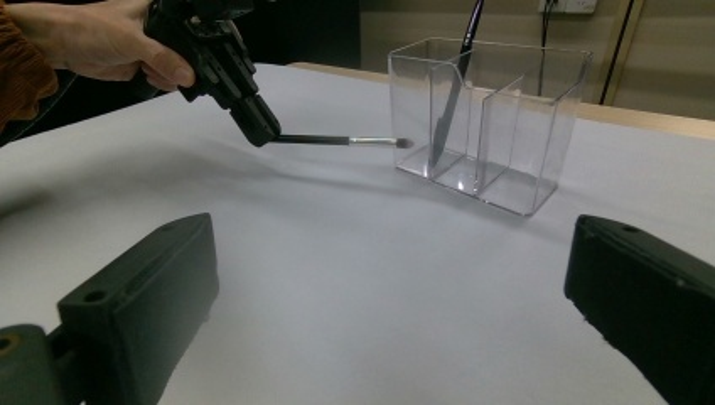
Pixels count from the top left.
estimated depth of the spot at 299,385 (centimeters): 17.7
real distance the spot at 241,334 to the spot at 435,277 (centimeters): 11.7
3D dist the spot at 118,171 to the spot at 461,370 (centimeters): 38.2
depth of the spot at 24,179 (centimeters): 38.9
more distant: the spot at 435,277 or the spot at 118,171: spot at 118,171
depth of the spot at 314,338 (centimeters): 19.7
viewer distance to the spot at 241,334 (centimeters): 20.4
